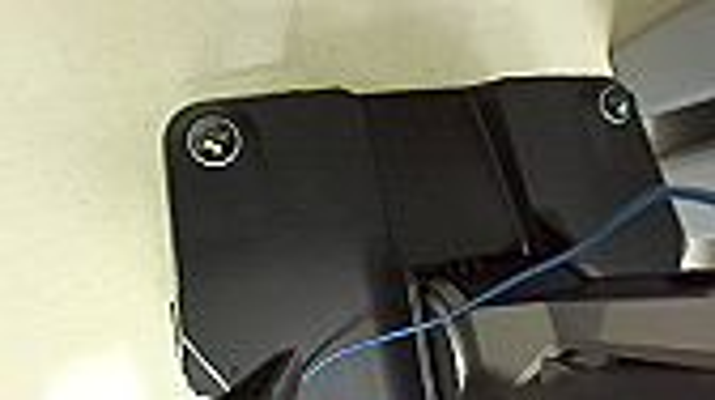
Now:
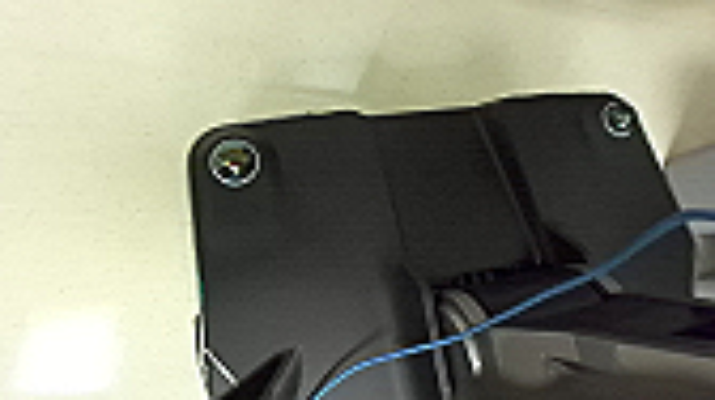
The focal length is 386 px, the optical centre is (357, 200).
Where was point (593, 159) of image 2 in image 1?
[588, 146]
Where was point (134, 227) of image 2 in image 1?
[112, 202]
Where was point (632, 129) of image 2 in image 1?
[628, 116]
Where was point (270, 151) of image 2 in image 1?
[253, 129]
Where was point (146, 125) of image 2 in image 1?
[124, 94]
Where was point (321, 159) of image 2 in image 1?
[306, 140]
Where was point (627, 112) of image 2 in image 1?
[626, 98]
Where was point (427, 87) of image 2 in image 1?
[422, 62]
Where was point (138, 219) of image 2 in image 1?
[116, 193]
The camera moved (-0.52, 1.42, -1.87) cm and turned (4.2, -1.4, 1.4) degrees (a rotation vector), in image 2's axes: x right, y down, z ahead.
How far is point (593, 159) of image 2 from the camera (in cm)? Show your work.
Match in image 1: (588, 146)
Lens distortion: small
Corrected for the turn = (588, 146) rotated by (-4.2, 1.4, -1.4) degrees = (598, 168)
Disparity in y = 168 - 159 = 9 px, too small to triangulate
Depth by eye: about 53.7 cm
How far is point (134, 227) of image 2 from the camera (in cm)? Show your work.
Match in image 1: (112, 202)
Lens distortion: small
Corrected for the turn = (112, 202) rotated by (-4.2, 1.4, -1.4) degrees = (125, 236)
Disparity in x = 125 - 134 = -9 px, too small to triangulate
Depth by eye: about 66.8 cm
